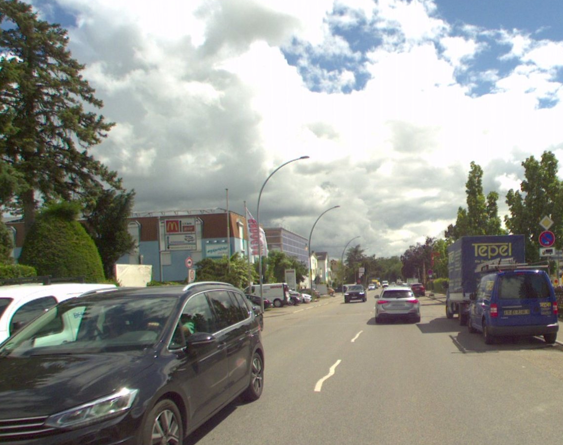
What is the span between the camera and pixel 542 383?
6.12 meters

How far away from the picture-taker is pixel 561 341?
998 centimetres

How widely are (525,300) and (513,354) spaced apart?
1.83 metres

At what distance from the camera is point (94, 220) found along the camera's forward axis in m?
20.0

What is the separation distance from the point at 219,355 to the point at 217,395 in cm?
42

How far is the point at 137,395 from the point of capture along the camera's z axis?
4.38 meters

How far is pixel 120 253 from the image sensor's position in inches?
781

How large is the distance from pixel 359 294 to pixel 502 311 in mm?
33319

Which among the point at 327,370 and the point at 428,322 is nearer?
the point at 327,370

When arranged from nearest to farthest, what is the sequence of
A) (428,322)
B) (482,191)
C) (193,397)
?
(193,397) → (428,322) → (482,191)

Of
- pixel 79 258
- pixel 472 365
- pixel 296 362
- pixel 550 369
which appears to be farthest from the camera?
pixel 79 258

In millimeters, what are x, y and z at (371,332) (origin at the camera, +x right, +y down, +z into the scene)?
(2916, 3472, 14871)

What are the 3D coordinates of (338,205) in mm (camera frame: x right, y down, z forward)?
(6258, -1696, 51195)

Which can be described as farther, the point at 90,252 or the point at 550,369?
the point at 90,252

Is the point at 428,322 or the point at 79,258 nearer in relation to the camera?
the point at 79,258

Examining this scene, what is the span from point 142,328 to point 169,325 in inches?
12.9

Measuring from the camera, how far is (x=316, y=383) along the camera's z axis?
7297 millimetres

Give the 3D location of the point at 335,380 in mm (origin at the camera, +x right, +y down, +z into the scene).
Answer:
(849, 2442, 7241)

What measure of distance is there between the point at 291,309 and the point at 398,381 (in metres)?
29.9

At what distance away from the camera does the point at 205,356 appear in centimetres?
504

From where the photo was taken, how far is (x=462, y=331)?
13565 millimetres

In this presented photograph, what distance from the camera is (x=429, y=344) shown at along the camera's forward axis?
11.2 meters

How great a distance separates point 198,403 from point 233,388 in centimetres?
98
